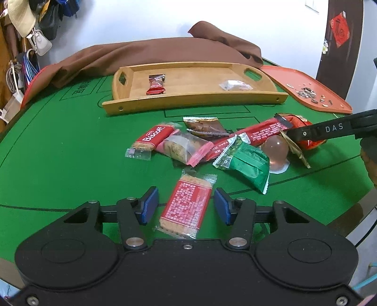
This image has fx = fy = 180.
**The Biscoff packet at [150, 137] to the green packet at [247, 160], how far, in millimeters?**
121 mm

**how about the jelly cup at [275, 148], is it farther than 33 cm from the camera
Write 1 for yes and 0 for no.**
0

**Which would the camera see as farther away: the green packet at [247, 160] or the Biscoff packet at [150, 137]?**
The Biscoff packet

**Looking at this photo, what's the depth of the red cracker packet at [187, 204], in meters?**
0.156 m

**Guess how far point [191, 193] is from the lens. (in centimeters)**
16.7 cm

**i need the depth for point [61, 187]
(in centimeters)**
16.7 cm

